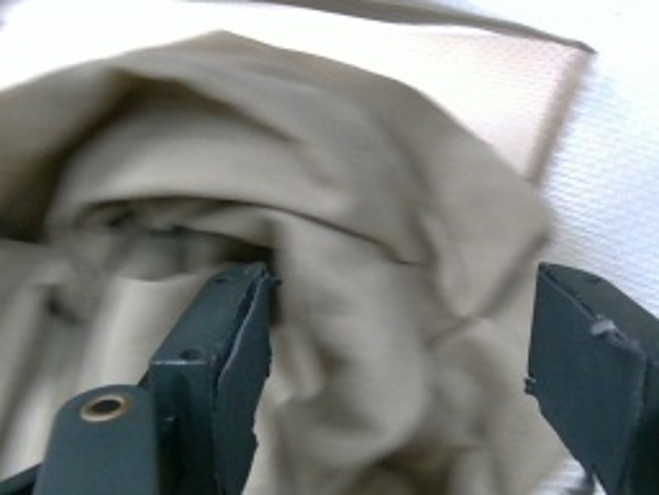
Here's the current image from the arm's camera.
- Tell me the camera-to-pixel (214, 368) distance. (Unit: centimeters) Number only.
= 6.9
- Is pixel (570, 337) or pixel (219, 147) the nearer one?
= pixel (570, 337)
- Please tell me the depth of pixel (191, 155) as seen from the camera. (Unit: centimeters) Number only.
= 11.2
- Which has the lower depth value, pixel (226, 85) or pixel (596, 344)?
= pixel (596, 344)
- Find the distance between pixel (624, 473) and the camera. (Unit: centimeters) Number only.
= 6.9
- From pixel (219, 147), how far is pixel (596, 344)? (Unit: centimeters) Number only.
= 7.8
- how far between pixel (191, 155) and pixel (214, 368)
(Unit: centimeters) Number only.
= 5.6
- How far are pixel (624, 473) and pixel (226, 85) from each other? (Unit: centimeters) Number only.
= 9.2
